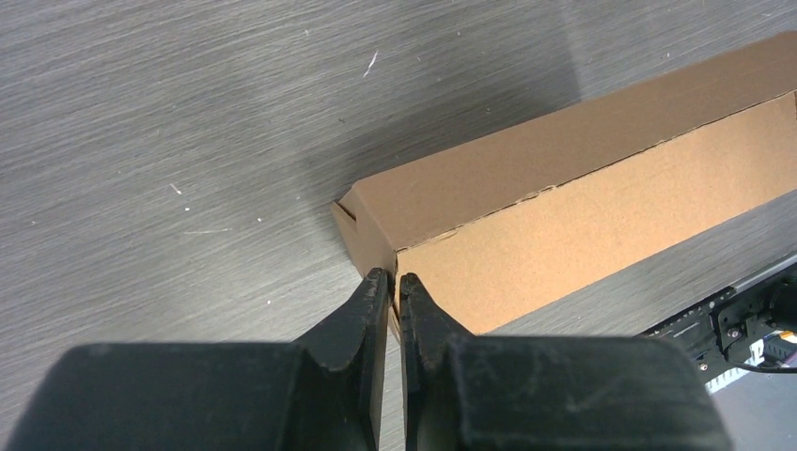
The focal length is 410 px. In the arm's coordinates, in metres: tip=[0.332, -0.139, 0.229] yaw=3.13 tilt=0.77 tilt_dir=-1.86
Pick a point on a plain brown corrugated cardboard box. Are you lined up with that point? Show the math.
Plain brown corrugated cardboard box: pixel (519, 215)
Spot straight below the gripper: (333, 216)
Error right in the image ~ 0.068 m
Error up in the image ~ 0.018 m
Image right, in the arm's axes = (cos(yaw), sin(yaw)) = (cos(3.13), sin(3.13)) = (-1.000, 0.012)
Image up, in the arm's axes = (-sin(yaw), cos(yaw)) = (-0.012, -1.000)
Move = error right * image right + error up * image up = 0.068 * (-1.000, 0.012) + 0.018 * (-0.012, -1.000) = (-0.068, -0.017) m
Target = tip + move = (0.332, -0.139) + (-0.068, -0.017) = (0.264, -0.156) m
Distance to move = sqrt((-0.068)**2 + (-0.017)**2) = 0.070 m
Lined up (within 0.02 m)? 0.070 >= 0.02, so no
